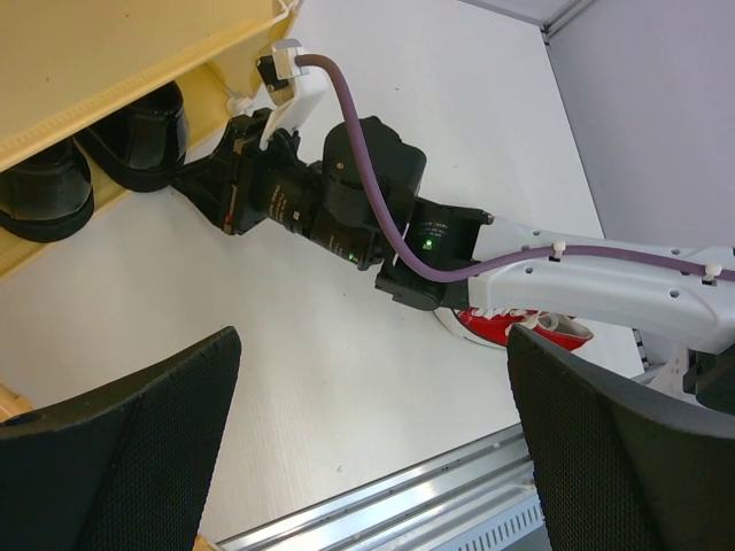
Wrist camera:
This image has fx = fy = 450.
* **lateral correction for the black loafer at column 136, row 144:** Left
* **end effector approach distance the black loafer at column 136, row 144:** 0.26 meters
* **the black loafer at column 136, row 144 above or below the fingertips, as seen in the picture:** Above
